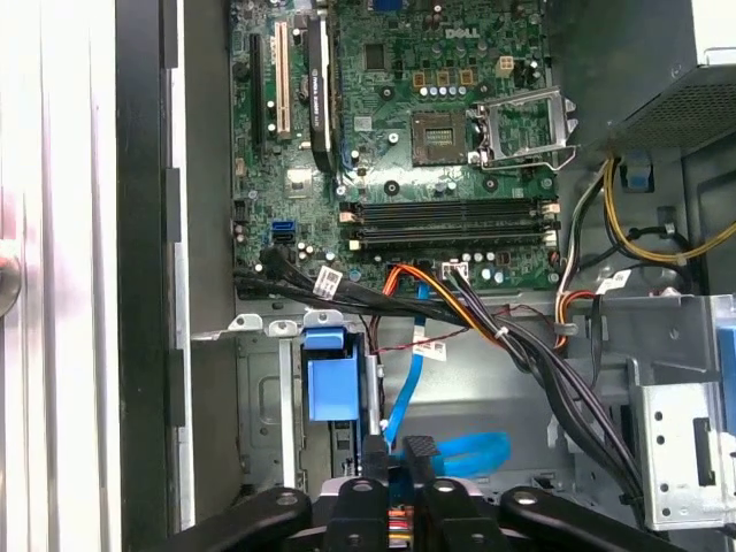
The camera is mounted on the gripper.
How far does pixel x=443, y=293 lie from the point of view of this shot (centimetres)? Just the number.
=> 29.1
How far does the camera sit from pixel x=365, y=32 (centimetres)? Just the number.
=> 35.5
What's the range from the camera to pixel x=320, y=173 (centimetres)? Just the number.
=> 34.6
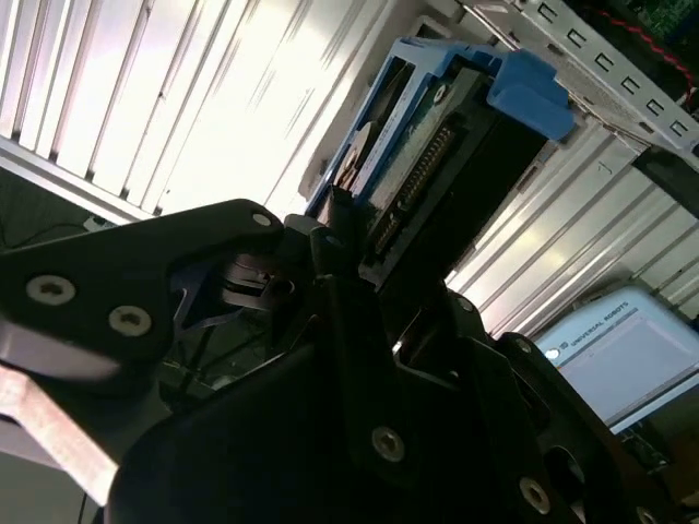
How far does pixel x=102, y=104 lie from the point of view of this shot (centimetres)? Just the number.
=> 43.7
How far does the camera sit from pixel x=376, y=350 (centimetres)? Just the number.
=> 8.2
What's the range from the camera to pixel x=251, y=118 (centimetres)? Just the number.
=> 44.0
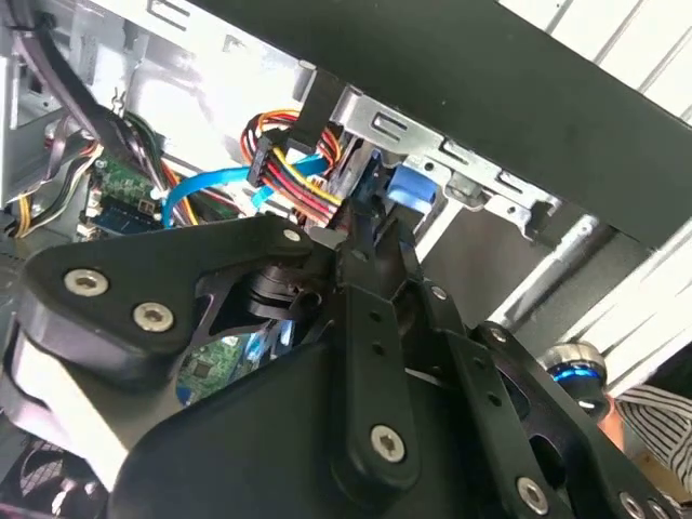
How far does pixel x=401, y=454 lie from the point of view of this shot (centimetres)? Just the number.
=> 6.3
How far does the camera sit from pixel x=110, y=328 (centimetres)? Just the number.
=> 6.4
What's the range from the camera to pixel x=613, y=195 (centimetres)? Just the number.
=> 13.5
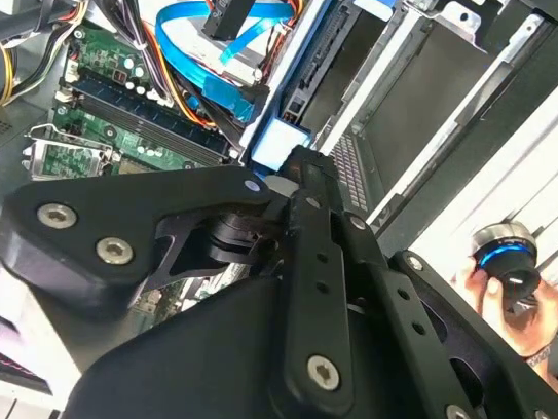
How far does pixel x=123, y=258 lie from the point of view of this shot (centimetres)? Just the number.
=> 7.1
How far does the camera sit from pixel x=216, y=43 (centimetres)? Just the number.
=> 32.6
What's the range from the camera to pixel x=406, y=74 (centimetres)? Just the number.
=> 31.8
